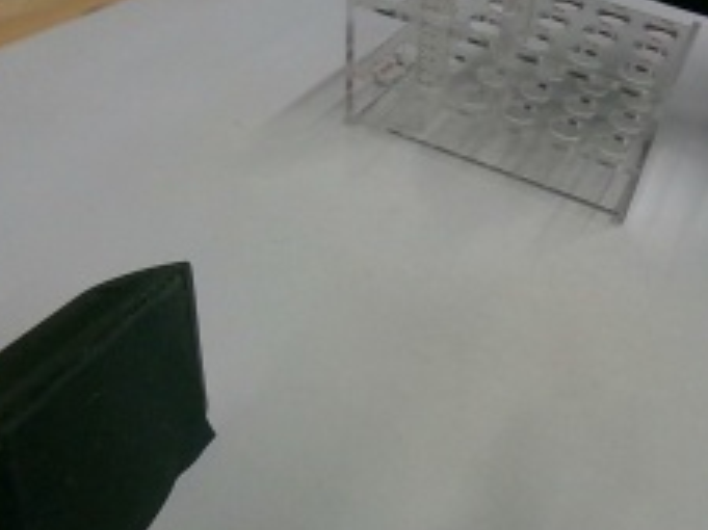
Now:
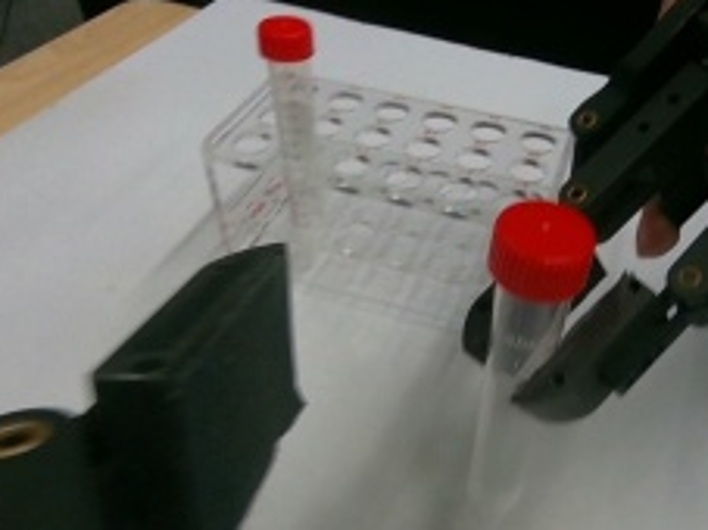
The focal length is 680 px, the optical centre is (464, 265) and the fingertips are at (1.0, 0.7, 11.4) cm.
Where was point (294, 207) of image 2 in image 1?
[422, 67]
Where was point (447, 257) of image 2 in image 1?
[560, 128]
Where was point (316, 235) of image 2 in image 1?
[439, 94]
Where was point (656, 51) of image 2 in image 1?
out of view
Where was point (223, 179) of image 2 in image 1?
[361, 27]
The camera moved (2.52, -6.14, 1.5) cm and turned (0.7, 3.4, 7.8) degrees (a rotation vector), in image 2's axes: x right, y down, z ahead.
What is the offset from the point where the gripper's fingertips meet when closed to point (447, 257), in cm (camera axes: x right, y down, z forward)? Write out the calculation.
Match in image 1: (560, 128)
Lens distortion: small
Without the rotation = (560, 128) rotated by (-0.7, -3.4, -7.8) degrees = (500, 128)
Shift in y = 128 - 257 = -129 px
Pixels from centre = 128 - 265 = -137 px
Depth = (focal length * move down - pixels from centre * move ahead) / shift = (680 * (-6.14) - (-137) * 1.5) / (-129) = (-4175.2 - (-205.5)) / (-129) = -3969.7 / (-129) = 30.8 cm
Right of the camera = (x - centre x) * depth / focal length = (447 - 464) * 30.8 / 680 = -0.8 cm
Down from the camera = (y - centre y) * depth / focal length = (257 - 265) * 30.8 / 680 = -0.4 cm
Offset = (right, down, depth) - fingertips = (-0.8, -0.4, 30.8) - (1.0, 0.7, 11.4) = (-1.8, -1.1, 19.4) cm
Would closing now pinch that exact spot? no
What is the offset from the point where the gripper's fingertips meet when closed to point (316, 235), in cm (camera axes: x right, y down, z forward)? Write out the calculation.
Match in image 1: (439, 94)
Lens distortion: small
Without the rotation = (439, 94) rotated by (-0.7, -3.4, -7.8) degrees = (376, 110)
Shift in y = 110 - 235 = -125 px
Pixels from centre = 110 - 265 = -155 px
Depth = (focal length * move down - pixels from centre * move ahead) / shift = (680 * (-6.14) - (-155) * 1.5) / (-125) = (-4175.2 - (-232.5)) / (-125) = -3942.7 / (-125) = 31.5 cm
Right of the camera = (x - centre x) * depth / focal length = (316 - 464) * 31.5 / 680 = -6.9 cm
Down from the camera = (y - centre y) * depth / focal length = (235 - 265) * 31.5 / 680 = -1.4 cm
Offset = (right, down, depth) - fingertips = (-6.9, -1.4, 31.5) - (1.0, 0.7, 11.4) = (-7.9, -2.1, 20.1) cm
Would closing now pinch that exact spot? no
